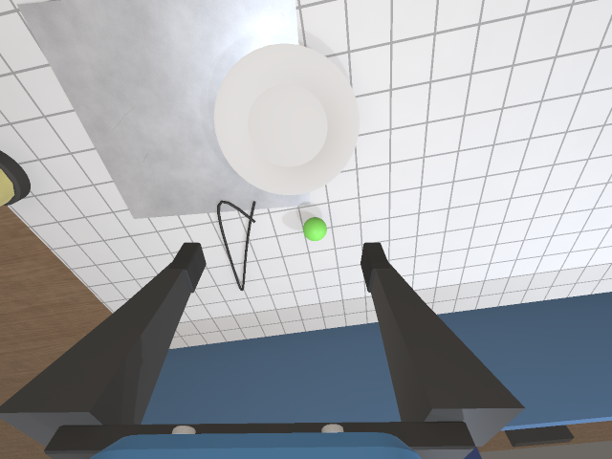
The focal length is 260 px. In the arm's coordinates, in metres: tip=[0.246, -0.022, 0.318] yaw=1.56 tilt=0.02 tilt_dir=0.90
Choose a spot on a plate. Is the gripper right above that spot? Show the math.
Plate: at (286, 119)
Where the gripper would land: (291, 124)
Error right in the image ≈ -0.006 m
Error up in the image ≈ 0.007 m
Image right, in the arm's axes = (cos(yaw), sin(yaw)) = (cos(1.56), sin(1.56)) = (0.011, 1.000)
Image up, in the arm's axes = (-sin(yaw), cos(yaw)) = (-1.000, 0.011)
Move = error right × image right + error up × image up = -0.006 × (0.011, 1.000) + 0.007 × (-1.000, 0.011) = (-0.007, -0.006) m
Goal = tip + move = (0.246, -0.022) + (-0.007, -0.006) = (0.239, -0.028) m
Length of the move = √((-0.007)² + (-0.006)²) = 0.009 m
Lined up (within 0.02 m)? 0.009 < 0.02, so yes
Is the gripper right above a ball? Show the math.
Ball: at (315, 229)
Where the gripper would land: (291, 124)
Error right in the image ≈ 0.034 m
Error up in the image ≈ -0.151 m
Image right, in the arm's axes = (cos(yaw), sin(yaw)) = (cos(1.56), sin(1.56)) = (0.011, 1.000)
Image up, in the arm's axes = (-sin(yaw), cos(yaw)) = (-1.000, 0.011)
Move = error right × image right + error up × image up = 0.034 × (0.011, 1.000) + (-0.151) × (-1.000, 0.011) = (0.151, 0.032) m
Goal = tip + move = (0.246, -0.022) + (0.151, 0.032) = (0.397, 0.010) m
Length of the move = √(0.151² + 0.032²) = 0.154 m
Lined up (within 0.02 m)? 0.154 ≥ 0.02, so no
